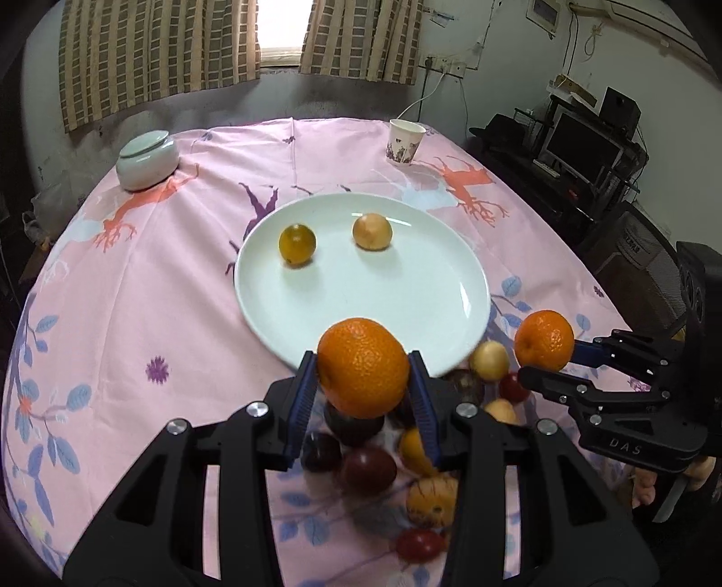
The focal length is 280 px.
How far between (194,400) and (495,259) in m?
0.386

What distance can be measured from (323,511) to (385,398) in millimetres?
125

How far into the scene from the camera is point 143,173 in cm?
35.2

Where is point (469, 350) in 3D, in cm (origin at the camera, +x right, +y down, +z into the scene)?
(8.9, 5.3, 21.3)

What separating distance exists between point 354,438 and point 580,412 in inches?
5.74

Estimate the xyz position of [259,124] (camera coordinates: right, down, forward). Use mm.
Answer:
(-259, -414, 585)

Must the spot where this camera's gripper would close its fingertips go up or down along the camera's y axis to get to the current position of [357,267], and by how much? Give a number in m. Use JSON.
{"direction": "up", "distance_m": 0.056}

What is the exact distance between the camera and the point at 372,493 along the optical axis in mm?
141

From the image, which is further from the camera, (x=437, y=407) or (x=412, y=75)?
(x=412, y=75)

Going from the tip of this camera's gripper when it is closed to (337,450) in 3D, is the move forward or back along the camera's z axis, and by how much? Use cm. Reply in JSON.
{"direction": "forward", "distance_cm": 3.6}

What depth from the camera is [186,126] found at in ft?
2.751

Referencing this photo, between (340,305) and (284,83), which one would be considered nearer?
(340,305)

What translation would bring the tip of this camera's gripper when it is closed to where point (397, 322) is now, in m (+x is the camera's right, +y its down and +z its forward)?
(0.035, -0.001, 0.129)

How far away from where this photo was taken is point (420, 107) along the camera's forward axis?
106.6 centimetres

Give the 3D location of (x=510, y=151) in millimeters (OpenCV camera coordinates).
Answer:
(676, -611, 1011)

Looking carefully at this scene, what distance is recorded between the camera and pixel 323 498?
0.152m

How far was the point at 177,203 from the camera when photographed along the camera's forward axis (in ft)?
1.119

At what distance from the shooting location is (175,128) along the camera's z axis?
2.688 ft

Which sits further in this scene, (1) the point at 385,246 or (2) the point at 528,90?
(2) the point at 528,90

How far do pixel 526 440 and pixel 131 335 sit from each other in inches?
12.31

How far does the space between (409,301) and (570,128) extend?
1531 millimetres

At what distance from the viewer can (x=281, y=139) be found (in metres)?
0.520

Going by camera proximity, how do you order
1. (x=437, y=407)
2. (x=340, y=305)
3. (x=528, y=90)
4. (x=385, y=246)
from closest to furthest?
(x=437, y=407)
(x=340, y=305)
(x=385, y=246)
(x=528, y=90)

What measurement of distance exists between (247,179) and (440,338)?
0.374m

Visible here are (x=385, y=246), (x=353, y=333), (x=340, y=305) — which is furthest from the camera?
(x=385, y=246)

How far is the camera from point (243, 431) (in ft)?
0.214

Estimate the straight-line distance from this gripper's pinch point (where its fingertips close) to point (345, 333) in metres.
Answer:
0.025
